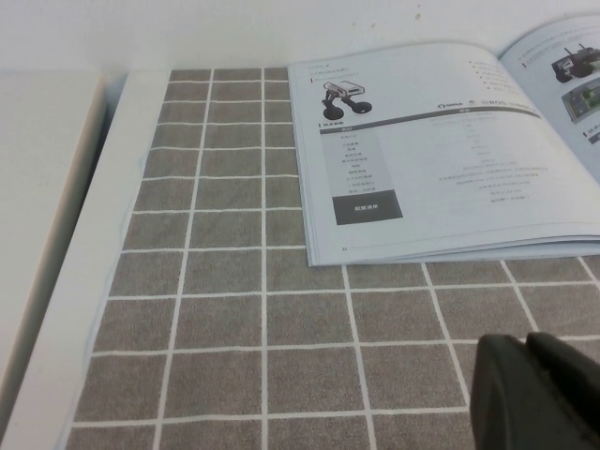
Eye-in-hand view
From this vantage point, how far off is the point at (x=501, y=298)? No need to be exact.
~33 cm

From this vantage point, how far off is the point at (x=305, y=250)? No need to be exact.
~36 cm

From this vantage point, how far off is the point at (x=511, y=151)? No need to be exact.
~43 cm

From this vantage point, how far off is the point at (x=284, y=57)? No need to be exact.
~58 cm

From this vantage point, how far off is the point at (x=357, y=227)? No need to be exact.
~37 cm

From this vantage point, how far off is the point at (x=237, y=101)? No need to be exact.
~52 cm

